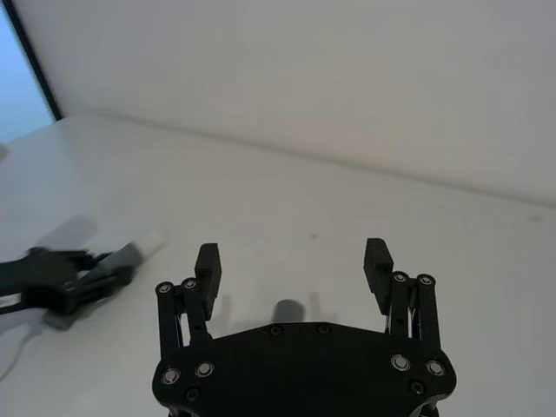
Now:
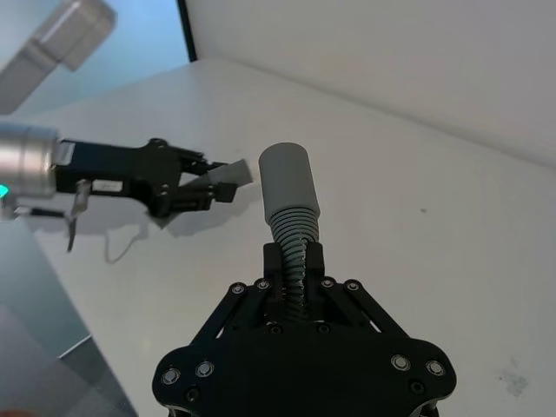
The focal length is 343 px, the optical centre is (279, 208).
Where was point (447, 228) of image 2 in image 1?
[310, 272]
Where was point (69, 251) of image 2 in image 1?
out of view
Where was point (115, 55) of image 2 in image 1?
out of view
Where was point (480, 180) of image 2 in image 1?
[329, 226]
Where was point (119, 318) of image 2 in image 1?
out of view
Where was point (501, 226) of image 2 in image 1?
[350, 262]
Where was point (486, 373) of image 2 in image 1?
hidden
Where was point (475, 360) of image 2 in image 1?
hidden
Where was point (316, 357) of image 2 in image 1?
on the gripper
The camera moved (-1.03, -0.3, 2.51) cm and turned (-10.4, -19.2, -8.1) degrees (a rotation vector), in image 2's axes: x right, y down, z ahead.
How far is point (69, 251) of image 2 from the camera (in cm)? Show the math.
Match in image 1: out of view, so can't triangulate
Depth by eye ≈ 36.3 cm
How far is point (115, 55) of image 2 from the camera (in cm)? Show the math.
Match in image 1: out of view, so can't triangulate
Depth by eye ≈ 73.2 cm
